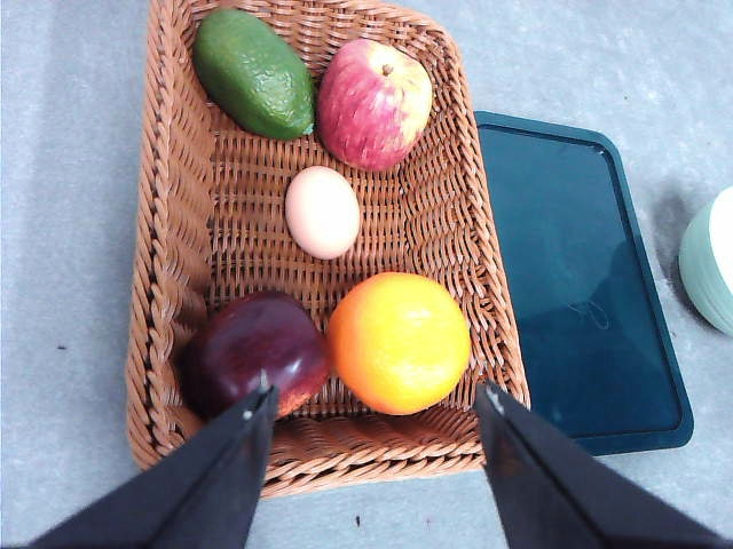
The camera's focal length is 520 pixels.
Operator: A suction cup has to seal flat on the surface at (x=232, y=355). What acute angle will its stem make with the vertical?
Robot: 26°
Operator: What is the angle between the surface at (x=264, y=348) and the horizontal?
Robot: 3°
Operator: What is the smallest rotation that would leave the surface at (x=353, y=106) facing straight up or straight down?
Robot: 62°
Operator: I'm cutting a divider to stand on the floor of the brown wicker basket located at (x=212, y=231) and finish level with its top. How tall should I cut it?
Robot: 6 cm
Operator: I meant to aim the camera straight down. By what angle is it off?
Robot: 29°
